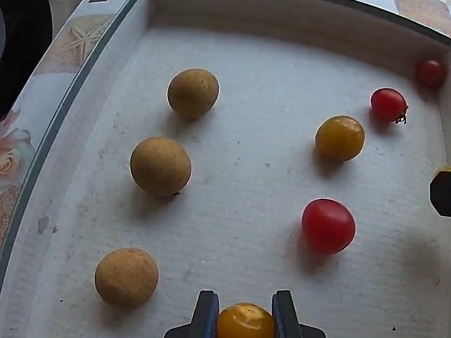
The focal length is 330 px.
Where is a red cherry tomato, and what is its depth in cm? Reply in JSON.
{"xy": [327, 222], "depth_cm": 13.3}
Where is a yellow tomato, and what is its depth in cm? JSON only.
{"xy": [243, 327], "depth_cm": 10.6}
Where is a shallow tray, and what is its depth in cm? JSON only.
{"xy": [408, 300], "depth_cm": 14.3}
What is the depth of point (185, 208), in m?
0.149
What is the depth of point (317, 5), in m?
0.177
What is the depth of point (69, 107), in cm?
13.4
